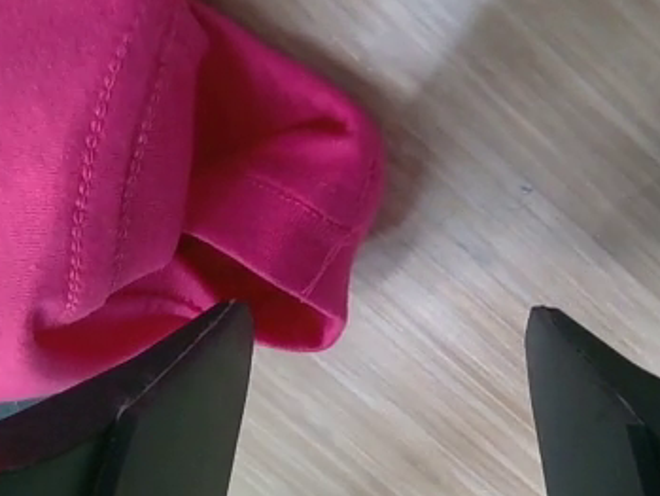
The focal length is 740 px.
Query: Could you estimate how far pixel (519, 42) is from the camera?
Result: Close to 5.4 inches.
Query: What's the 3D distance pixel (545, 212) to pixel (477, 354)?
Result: Roughly 2.2 inches in a straight line.
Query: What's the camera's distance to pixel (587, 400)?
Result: About 3.9 inches.
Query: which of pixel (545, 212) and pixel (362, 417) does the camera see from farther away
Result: Pixel (362, 417), by depth.
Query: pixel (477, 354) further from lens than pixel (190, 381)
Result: yep
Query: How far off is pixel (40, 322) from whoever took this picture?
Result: Around 6.2 inches.
